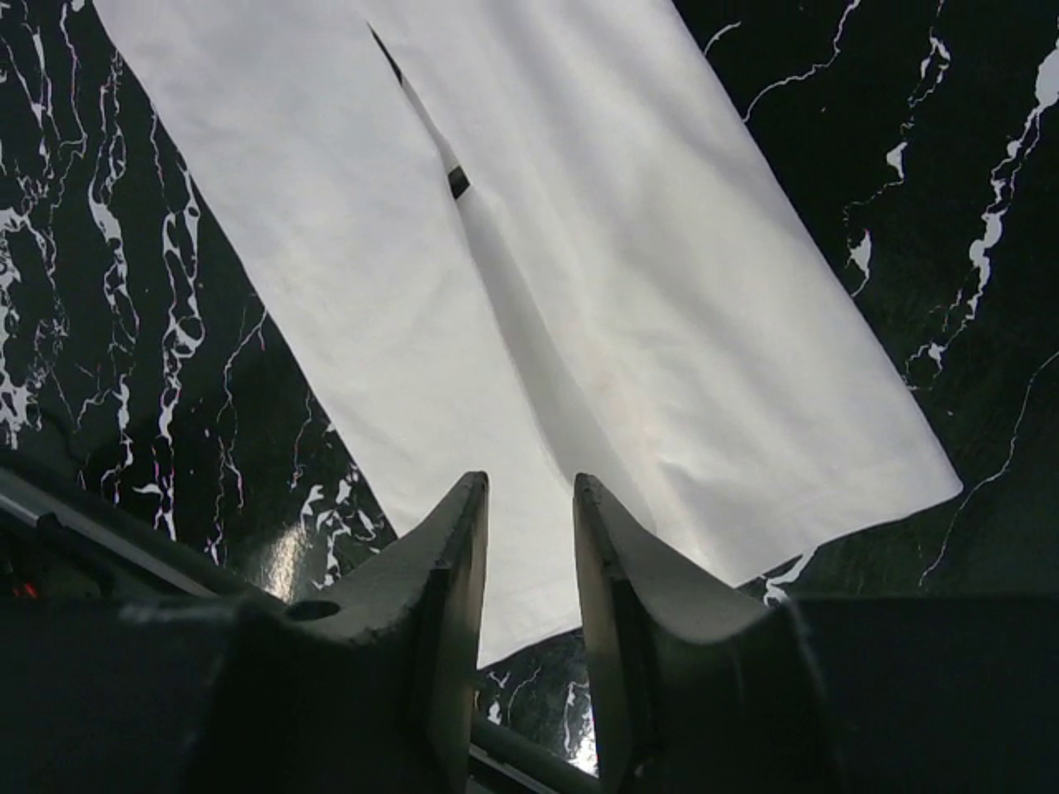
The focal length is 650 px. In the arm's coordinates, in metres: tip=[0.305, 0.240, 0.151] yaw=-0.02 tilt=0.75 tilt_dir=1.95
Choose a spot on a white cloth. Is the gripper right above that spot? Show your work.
White cloth: pixel (622, 313)
Going straight down, the gripper lands at: (643, 390)
Error right in the picture ≈ -0.010 m
Error up in the picture ≈ 0.033 m
Picture right, in the arm's axes = (cos(yaw), sin(yaw)) = (cos(-0.02), sin(-0.02)) = (1.000, -0.020)
Picture up, in the arm's axes = (-sin(yaw), cos(yaw)) = (0.020, 1.000)
Move = error right * picture right + error up * picture up = -0.010 * (1.000, -0.020) + 0.033 * (0.020, 1.000) = (-0.009, 0.033) m
New position = tip + move = (0.305, 0.240) + (-0.009, 0.033) = (0.296, 0.273) m
Length of the move = sqrt((-0.009)^2 + 0.033^2) = 0.034 m
Lined up (within 0.02 m)? 0.034 >= 0.02, so no
